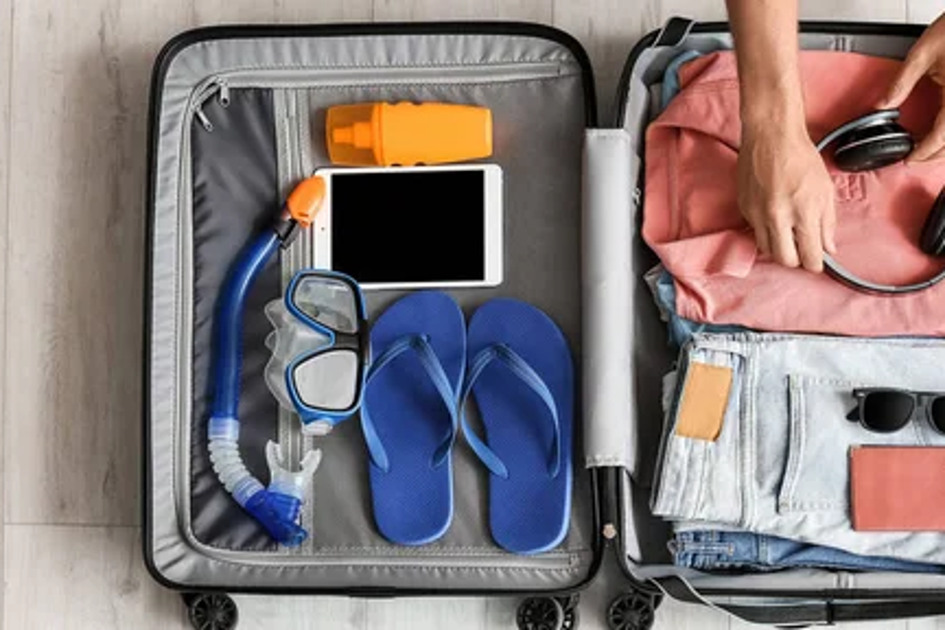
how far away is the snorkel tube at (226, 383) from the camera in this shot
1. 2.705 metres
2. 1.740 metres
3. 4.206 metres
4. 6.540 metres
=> 2
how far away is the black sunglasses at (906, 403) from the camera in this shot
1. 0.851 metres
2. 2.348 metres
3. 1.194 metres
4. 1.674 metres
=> 4
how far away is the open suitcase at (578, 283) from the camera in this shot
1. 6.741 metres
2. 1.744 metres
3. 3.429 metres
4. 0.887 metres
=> 2
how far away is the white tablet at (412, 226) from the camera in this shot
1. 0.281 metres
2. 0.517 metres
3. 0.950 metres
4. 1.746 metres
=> 4
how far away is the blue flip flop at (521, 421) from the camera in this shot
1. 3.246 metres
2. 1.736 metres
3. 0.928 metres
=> 2
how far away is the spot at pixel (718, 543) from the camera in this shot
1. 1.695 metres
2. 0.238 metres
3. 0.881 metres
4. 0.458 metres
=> 1
